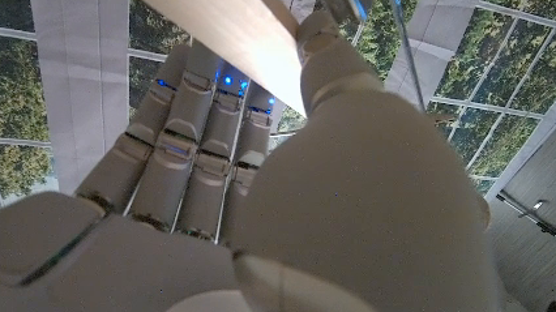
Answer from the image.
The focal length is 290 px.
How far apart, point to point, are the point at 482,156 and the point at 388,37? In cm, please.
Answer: Around 53.0cm.
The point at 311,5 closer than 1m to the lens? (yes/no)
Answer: Yes
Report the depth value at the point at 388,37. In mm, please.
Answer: Roughly 675mm from the viewpoint.
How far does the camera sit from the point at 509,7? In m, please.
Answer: Looks like 0.756m.
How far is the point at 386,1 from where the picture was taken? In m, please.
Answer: About 0.636m.
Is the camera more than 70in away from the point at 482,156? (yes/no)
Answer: No
